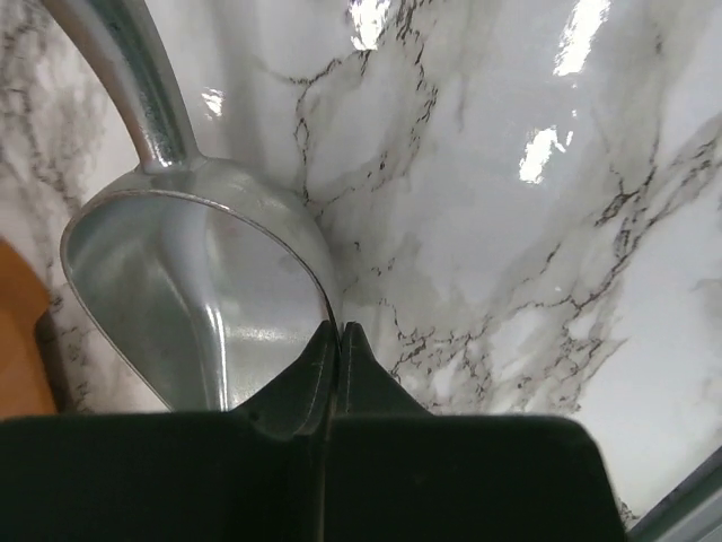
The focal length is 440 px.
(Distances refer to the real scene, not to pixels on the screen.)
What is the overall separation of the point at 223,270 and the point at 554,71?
0.409ft

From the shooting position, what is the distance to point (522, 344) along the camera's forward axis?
0.616ft

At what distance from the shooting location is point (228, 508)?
0.034 m

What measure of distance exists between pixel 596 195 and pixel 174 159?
0.130m

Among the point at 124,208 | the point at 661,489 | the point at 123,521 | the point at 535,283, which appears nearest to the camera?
the point at 123,521

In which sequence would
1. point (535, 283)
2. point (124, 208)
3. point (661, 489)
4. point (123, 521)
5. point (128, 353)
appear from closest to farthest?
point (123, 521) < point (124, 208) < point (128, 353) < point (535, 283) < point (661, 489)

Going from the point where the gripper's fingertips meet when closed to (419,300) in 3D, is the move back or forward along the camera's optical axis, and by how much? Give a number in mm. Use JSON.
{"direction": "forward", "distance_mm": 33}

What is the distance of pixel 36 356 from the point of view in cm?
20.7

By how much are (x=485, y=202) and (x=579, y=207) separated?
0.103ft

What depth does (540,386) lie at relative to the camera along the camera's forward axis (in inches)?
7.88

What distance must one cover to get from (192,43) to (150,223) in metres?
0.058

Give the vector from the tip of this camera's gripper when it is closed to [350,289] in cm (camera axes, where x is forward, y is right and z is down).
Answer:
(3.4, 0.1, -1.3)

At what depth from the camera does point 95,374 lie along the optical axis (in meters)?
0.244

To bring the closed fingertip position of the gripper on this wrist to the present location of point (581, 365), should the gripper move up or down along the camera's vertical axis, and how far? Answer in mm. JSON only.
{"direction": "down", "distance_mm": 20}

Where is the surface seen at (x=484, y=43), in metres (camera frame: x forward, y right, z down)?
(0.126, 0.035, -0.067)

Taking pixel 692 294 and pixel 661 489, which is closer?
pixel 692 294

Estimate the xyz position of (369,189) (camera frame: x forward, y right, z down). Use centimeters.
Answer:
(15.7, 0.2, -3.1)

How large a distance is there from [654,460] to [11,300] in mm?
310

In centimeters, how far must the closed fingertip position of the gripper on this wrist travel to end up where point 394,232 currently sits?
4.3

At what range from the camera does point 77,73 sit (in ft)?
0.487

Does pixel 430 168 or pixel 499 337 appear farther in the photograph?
pixel 499 337

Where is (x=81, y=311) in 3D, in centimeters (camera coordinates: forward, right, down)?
(21.5, -13.9, 1.7)

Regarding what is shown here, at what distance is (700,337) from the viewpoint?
0.567 ft

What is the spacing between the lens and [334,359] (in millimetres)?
108

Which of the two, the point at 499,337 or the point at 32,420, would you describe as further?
the point at 499,337

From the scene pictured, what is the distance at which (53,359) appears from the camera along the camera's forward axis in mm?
241

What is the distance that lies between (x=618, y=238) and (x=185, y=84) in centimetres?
15.7
